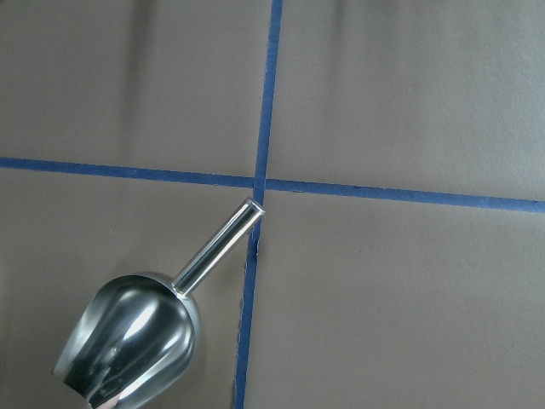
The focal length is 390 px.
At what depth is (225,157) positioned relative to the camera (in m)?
0.37

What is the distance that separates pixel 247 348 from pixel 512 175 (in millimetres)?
284

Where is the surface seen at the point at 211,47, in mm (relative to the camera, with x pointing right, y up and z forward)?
(-59, 149, 375)

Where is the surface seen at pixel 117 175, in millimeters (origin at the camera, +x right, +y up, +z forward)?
(-148, 26, 371)

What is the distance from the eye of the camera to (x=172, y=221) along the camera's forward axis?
36.6 cm

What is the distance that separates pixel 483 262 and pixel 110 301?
32.2 cm

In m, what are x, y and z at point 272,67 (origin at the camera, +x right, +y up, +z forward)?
(-0.001, 0.127, 0.371)

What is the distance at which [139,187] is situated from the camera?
1.212ft

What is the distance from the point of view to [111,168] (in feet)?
1.22

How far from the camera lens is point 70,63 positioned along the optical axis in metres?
0.38

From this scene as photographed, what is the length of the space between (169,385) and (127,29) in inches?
13.00

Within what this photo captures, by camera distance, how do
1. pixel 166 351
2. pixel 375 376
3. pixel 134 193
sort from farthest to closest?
pixel 134 193, pixel 375 376, pixel 166 351

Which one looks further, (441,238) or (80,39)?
(80,39)

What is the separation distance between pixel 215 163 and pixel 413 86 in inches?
7.70

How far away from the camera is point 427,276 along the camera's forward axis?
0.35m

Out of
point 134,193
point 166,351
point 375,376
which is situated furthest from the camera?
point 134,193

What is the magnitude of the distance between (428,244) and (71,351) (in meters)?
0.32

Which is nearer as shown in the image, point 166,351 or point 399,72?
point 166,351

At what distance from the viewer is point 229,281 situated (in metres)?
0.36

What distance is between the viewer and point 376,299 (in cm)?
35.1

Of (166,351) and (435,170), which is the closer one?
(166,351)

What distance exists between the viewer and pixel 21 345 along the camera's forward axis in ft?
1.20

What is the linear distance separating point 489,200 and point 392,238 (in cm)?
9.2
